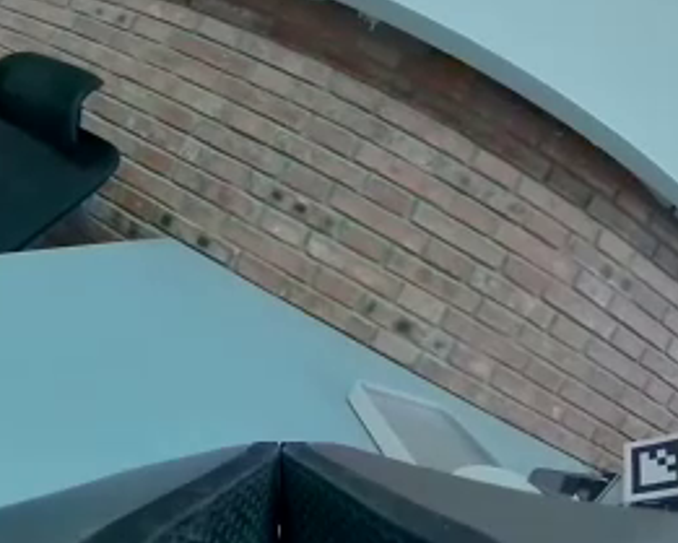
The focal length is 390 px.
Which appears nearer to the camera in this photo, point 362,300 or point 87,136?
point 87,136

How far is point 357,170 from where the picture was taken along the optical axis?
2.873 ft

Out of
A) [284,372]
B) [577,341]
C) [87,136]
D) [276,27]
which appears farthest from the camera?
[577,341]

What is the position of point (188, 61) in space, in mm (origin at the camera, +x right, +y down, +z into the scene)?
(-355, -518, 839)

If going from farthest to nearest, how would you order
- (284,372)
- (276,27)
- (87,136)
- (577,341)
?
(577,341), (276,27), (87,136), (284,372)

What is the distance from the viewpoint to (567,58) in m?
0.72

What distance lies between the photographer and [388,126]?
86.5cm

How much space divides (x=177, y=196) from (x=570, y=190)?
933 millimetres

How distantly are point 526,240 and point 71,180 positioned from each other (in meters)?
0.98

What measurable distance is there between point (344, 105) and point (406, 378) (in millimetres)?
625

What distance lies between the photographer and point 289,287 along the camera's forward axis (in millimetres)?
903

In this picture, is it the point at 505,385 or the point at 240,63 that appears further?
the point at 505,385

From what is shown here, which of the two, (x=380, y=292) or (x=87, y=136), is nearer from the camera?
(x=87, y=136)

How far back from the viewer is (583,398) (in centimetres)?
94.3

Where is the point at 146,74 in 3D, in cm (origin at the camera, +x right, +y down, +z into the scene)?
(-46.8, -49.9, 84.0)

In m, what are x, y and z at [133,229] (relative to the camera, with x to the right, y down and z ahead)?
(-0.504, -0.102, 0.884)

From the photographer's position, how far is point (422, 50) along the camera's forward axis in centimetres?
84.3

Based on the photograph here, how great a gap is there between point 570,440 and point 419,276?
0.61 m

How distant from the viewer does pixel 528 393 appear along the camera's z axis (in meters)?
0.94

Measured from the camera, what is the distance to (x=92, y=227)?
0.88m

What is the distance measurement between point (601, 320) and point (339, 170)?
0.74 metres

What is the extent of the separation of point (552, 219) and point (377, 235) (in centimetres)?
41.5

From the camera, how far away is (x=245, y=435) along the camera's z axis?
369 mm
